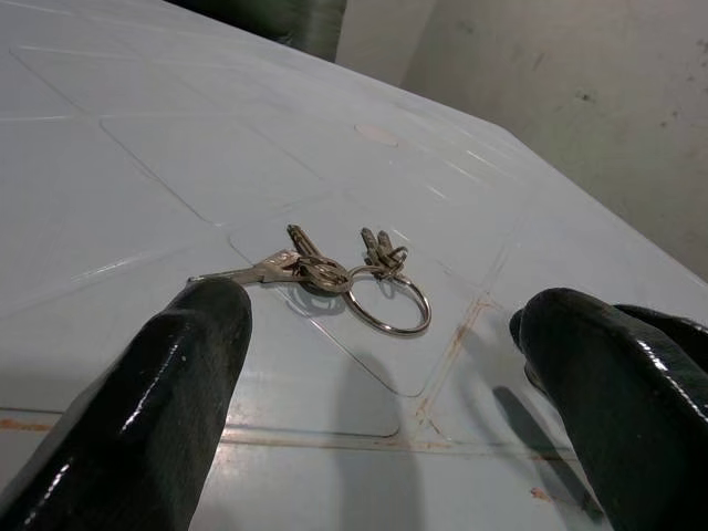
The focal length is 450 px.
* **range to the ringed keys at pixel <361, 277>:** 8.0 inches.
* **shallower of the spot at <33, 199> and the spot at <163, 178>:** The spot at <33, 199>.
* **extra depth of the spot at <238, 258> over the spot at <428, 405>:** 1.1 inches.
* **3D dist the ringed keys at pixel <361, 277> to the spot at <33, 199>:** 5.1 inches.
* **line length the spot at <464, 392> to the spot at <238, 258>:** 3.9 inches.
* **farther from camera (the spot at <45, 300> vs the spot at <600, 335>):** The spot at <45, 300>.
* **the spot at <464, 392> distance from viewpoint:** 6.5 inches.
